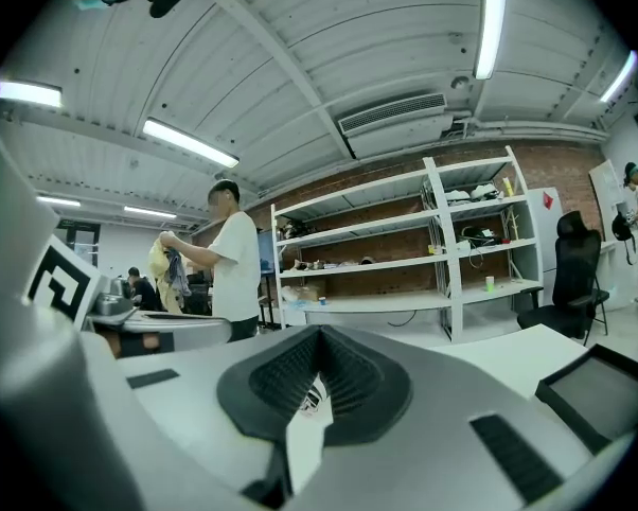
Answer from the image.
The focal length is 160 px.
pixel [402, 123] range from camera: 1.36 m.
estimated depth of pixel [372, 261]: 1.51 m.
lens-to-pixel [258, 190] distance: 2.96 m.
